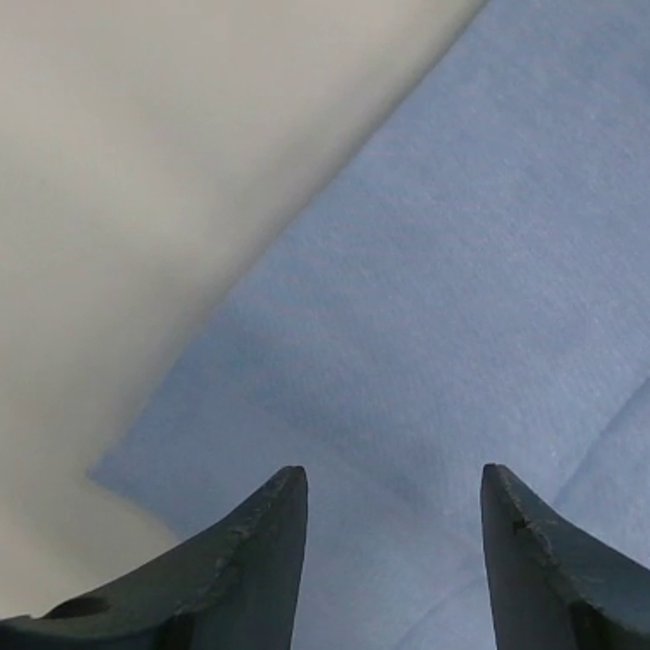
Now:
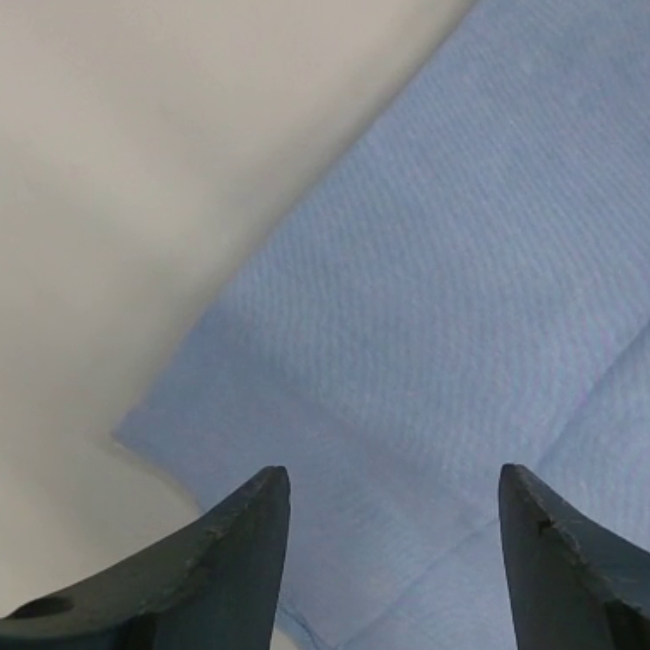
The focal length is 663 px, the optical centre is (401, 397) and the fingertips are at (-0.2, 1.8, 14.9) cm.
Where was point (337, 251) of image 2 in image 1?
[334, 276]
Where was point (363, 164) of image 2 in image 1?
[362, 181]
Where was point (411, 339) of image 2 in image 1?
[413, 373]
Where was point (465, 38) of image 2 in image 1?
[473, 44]
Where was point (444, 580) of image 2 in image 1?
[445, 625]
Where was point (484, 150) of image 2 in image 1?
[493, 168]
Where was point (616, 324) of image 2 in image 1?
[635, 356]
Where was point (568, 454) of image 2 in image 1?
[582, 497]
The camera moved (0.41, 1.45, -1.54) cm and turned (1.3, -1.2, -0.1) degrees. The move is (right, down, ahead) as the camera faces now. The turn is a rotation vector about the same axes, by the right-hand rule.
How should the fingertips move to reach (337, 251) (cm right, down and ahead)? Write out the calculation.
In image 1: (334, 276)
Lens distortion: small
Corrected for the turn = (334, 276) rotated by (-1.3, 1.2, 0.1) degrees = (348, 292)
Disparity in y = 292 - 251 = 41 px
Pixels from centre = 292 - 397 = -105 px
Depth = (focal length · move down - pixels from centre · move ahead) / disparity = (663 · 1.45 - (-105) · (-1.54)) / 41 = (961.35 - 161.7) / 41 = 799.65 / 41 = 19.5 cm
Right of the camera = (x - centre x) · depth / focal length = (337 - 401) · 19.5 / 663 = -1.9 cm
Down from the camera = (y - centre y) · depth / focal length = (251 - 397) · 19.5 / 663 = -4.3 cm
From the fingertips = (right, down, depth) - fingertips = (-1.9, -4.3, 19.5) - (-0.2, 1.8, 14.9) = (-1.7, -6.1, 4.6) cm
Between the fingers? no
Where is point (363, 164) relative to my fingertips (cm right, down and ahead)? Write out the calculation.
In image 1: (362, 181)
Lens distortion: small
Corrected for the turn = (362, 181) rotated by (-1.3, 1.2, 0.1) degrees = (377, 198)
Disparity in y = 198 - 164 = 34 px
Pixels from centre = 198 - 397 = -199 px
Depth = (focal length · move down - pixels from centre · move ahead) / disparity = (663 · 1.45 - (-199) · (-1.54)) / 34 = (961.35 - 306.46) / 34 = 654.89 / 34 = 19.3 cm
Right of the camera = (x - centre x) · depth / focal length = (363 - 401) · 19.3 / 663 = -1.1 cm
Down from the camera = (y - centre y) · depth / focal length = (164 - 397) · 19.3 / 663 = -6.8 cm
From the fingertips = (right, down, depth) - fingertips = (-1.1, -6.8, 19.3) - (-0.2, 1.8, 14.9) = (-0.9, -8.6, 4.4) cm
Between the fingers? no
